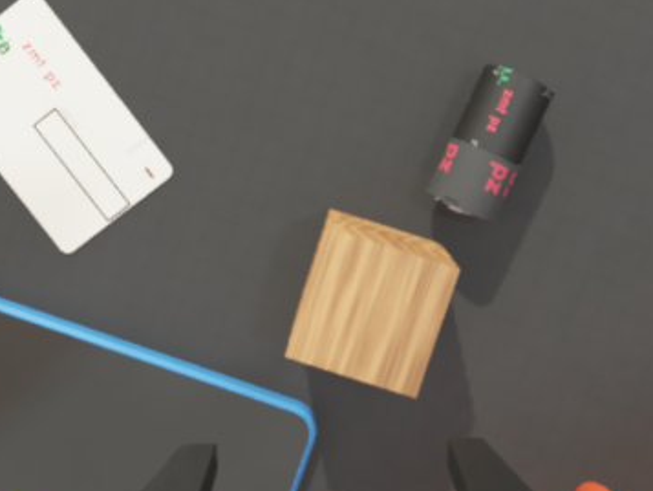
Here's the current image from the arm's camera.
* **the battery located at (491,141) forward separation from fingertips along the gripper's pointing direction:** 9.6 centimeters
* **hand-frame displacement to the cube located at (372,303):** 1.4 centimeters right, 0.6 centimeters up, 7.7 centimeters forward
* **lateral correction for the phone located at (92,425):** left
